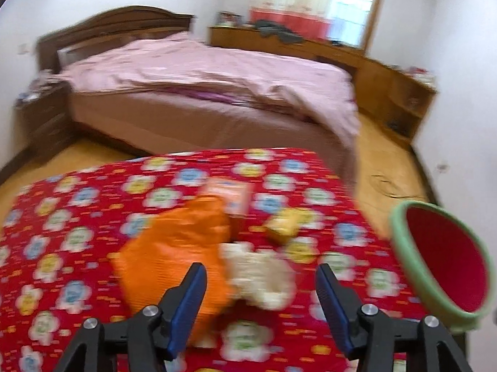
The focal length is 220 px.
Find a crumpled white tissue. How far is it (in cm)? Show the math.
Pixel: (259, 274)
Opposite edges: (248, 304), (264, 249)
Size in the image = √((264 − 248)² + (304 − 249)²) = 57 px
True size ≈ 4.5 cm
Distance = focal length × true size / size in the image = 220 × 4.5 / 57 = 17.4 cm
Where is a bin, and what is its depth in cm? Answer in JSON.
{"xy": [443, 256], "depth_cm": 34.2}
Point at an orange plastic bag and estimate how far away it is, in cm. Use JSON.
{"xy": [172, 256], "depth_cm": 16.0}
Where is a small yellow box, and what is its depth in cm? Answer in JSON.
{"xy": [284, 224], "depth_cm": 23.7}
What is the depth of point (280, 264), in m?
0.17
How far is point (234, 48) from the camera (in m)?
2.64
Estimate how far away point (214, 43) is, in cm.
266.6
